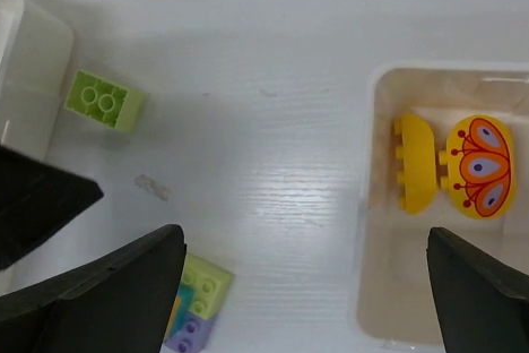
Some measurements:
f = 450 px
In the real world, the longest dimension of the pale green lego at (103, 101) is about 53 mm.
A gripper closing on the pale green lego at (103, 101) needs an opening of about 29 mm.
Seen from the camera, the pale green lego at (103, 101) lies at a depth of 325 mm.
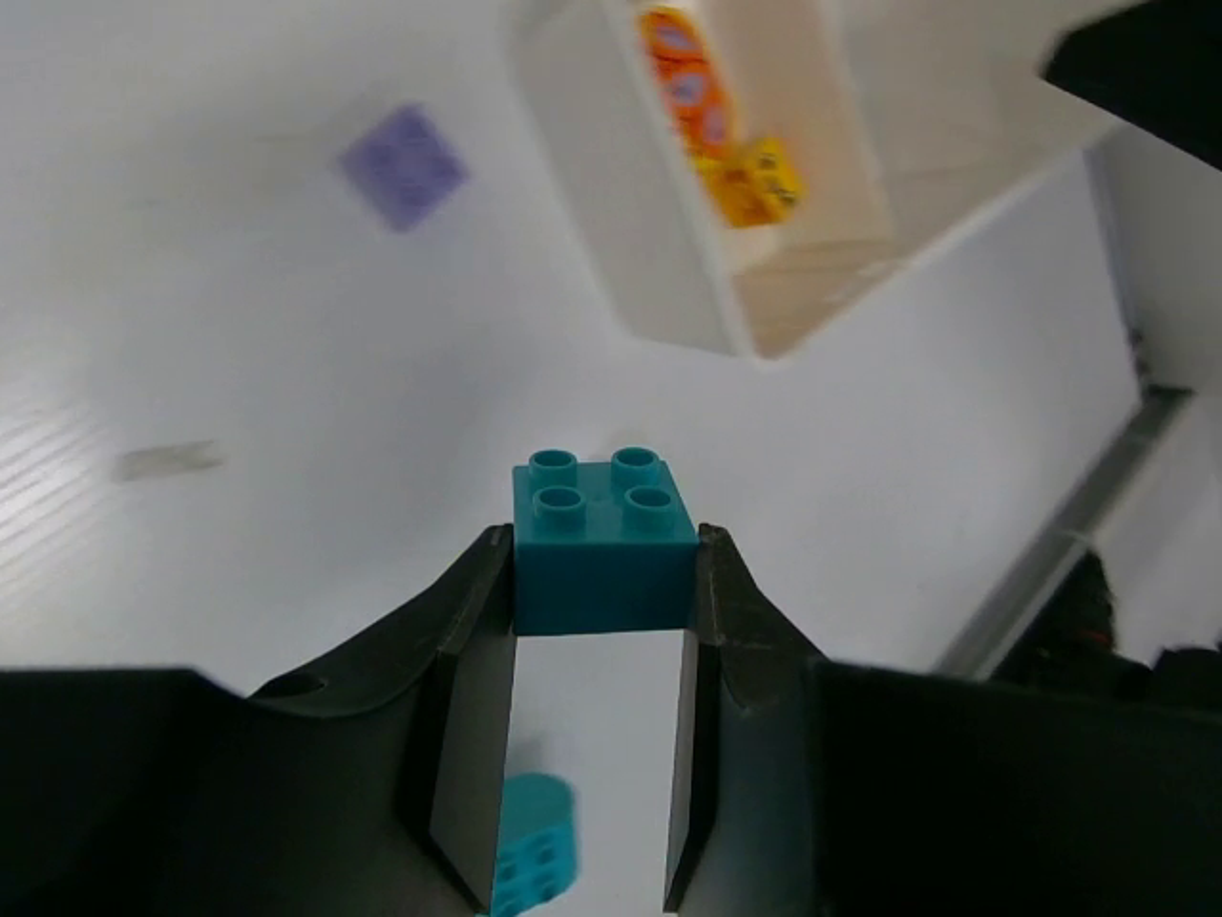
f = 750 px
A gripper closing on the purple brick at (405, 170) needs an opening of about 34 mm.
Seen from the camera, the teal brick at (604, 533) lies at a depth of 132 mm.
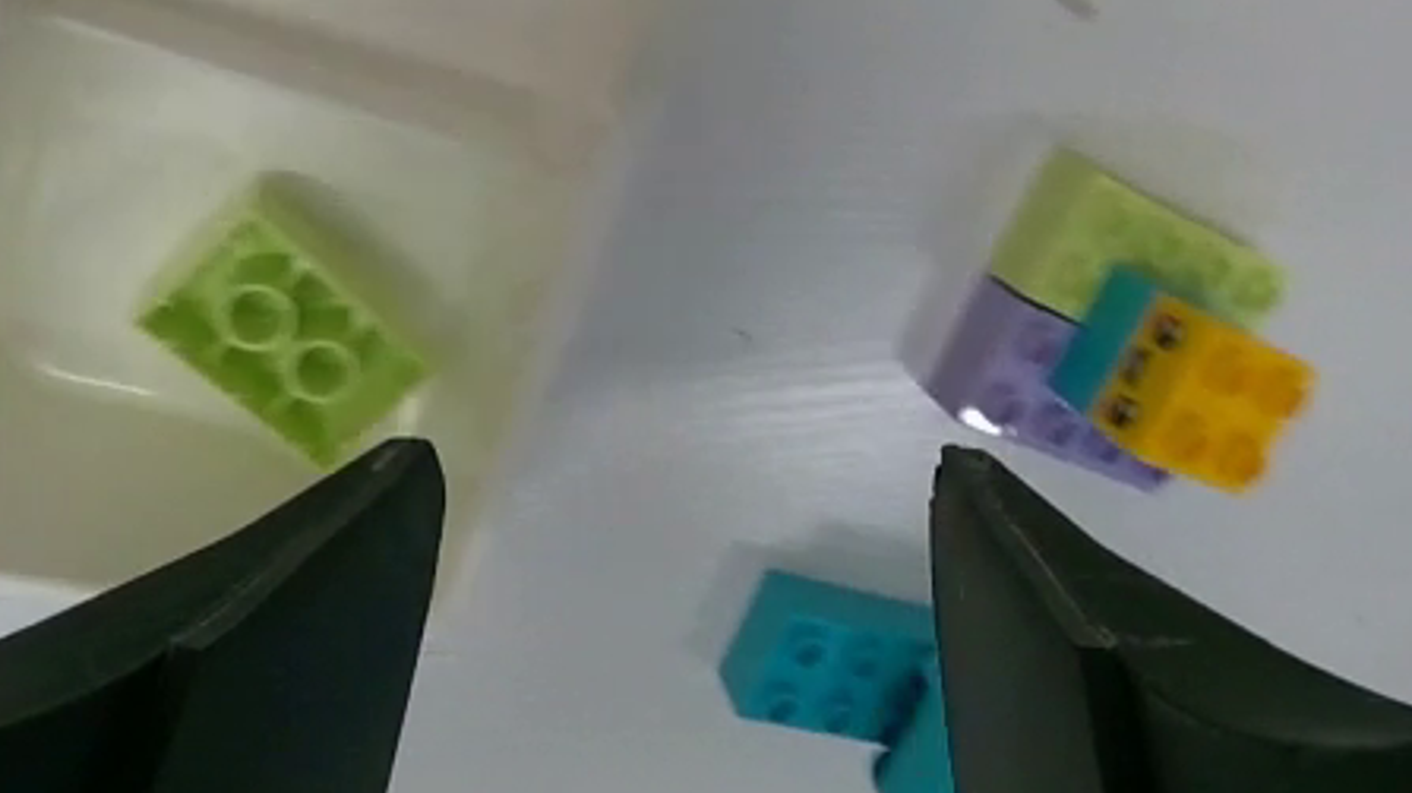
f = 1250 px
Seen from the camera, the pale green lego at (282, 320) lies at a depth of 233 mm.
